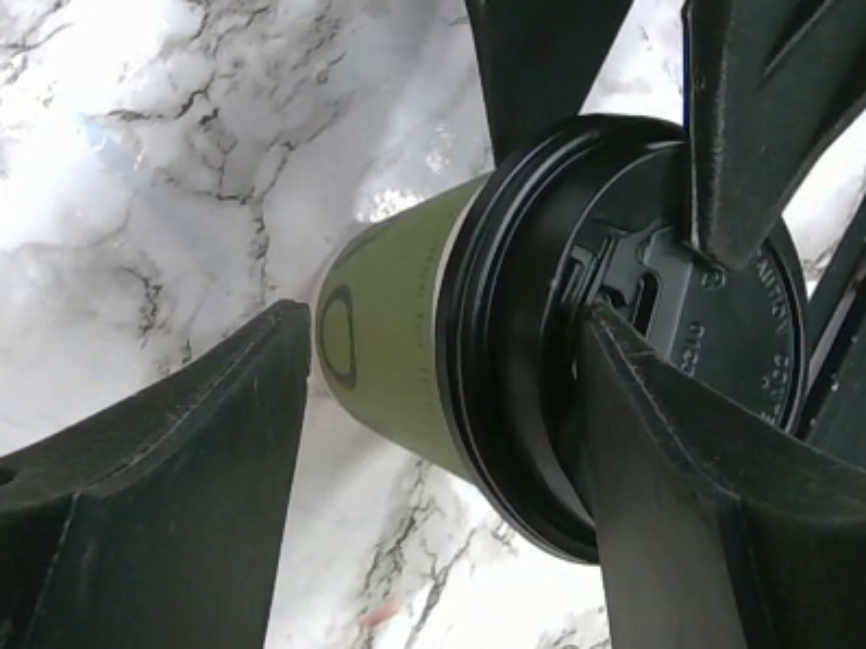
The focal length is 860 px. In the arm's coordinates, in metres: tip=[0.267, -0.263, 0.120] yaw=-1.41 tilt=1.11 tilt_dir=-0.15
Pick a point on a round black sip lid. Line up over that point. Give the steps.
Round black sip lid: at (568, 229)
Going straight down, the gripper lands at: (252, 332)
Offset right in the image: about 0.021 m
Offset up in the image: about 0.017 m
Image right, in the arm's axes = (cos(yaw), sin(yaw)) = (cos(-1.41), sin(-1.41)) = (0.160, -0.987)
Image up, in the arm's axes = (-sin(yaw), cos(yaw)) = (0.987, 0.160)
Move = offset right * image right + offset up * image up = 0.021 * (0.160, -0.987) + 0.017 * (0.987, 0.160) = (0.020, -0.018) m
Goal = tip + move = (0.267, -0.263) + (0.020, -0.018) = (0.287, -0.281) m
Length of the move = sqrt(0.020^2 + (-0.018)^2) = 0.027 m
Lined up already (within 0.02 m)? 0.027 >= 0.02, so no
